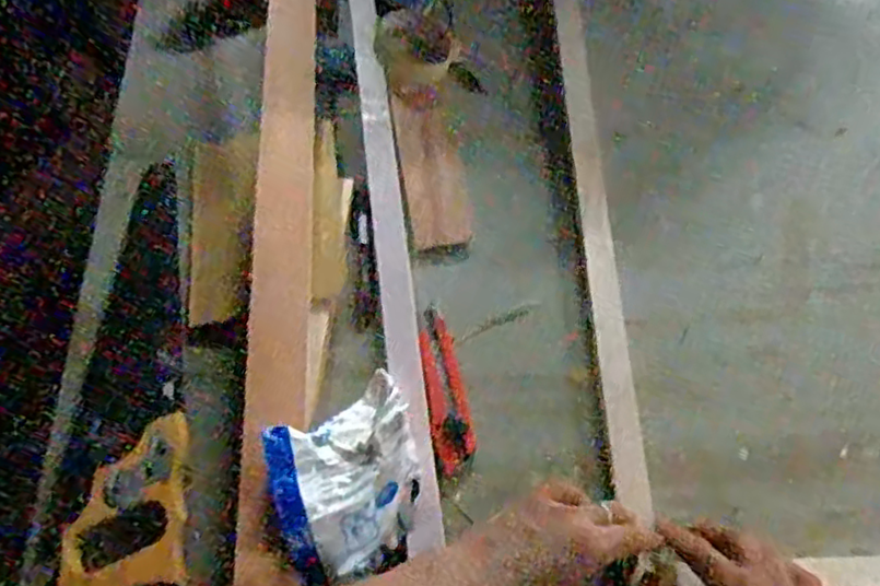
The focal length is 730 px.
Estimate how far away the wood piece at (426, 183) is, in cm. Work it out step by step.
Edge pixels: (421, 105), (445, 250)
True size ≈ 14.8 cm
Size in pixels = √((445 − 421)² + (250 − 105)²) = 147 px
Depth = focal length × true size / size in pixels = 730 × 14.8 / 147 = 73.5 cm
